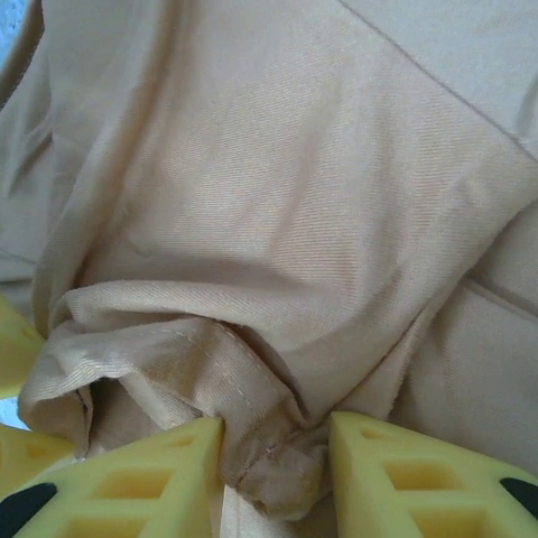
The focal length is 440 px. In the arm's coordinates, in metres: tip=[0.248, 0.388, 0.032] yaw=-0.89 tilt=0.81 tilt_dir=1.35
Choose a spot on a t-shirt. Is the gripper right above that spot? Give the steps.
T-shirt: pixel (304, 202)
Going straight down, the gripper lands at: (276, 435)
Error right in the picture ~ 0.010 m
Error up in the picture ~ 0.049 m
Picture right, in the arm's axes = (cos(yaw), sin(yaw)) = (cos(-0.89), sin(-0.89)) = (0.629, -0.777)
Picture up, in the arm's axes = (-sin(yaw), cos(yaw)) = (0.777, 0.629)
Move = error right * picture right + error up * picture up = 0.010 * (0.629, -0.777) + 0.049 * (0.777, 0.629) = (0.044, 0.023) m
New position = tip + move = (0.248, 0.388) + (0.044, 0.023) = (0.292, 0.411) m
Distance to move = sqrt(0.044**2 + 0.023**2) = 0.050 m
Lined up (within 0.02 m)? 0.050 >= 0.02, so no
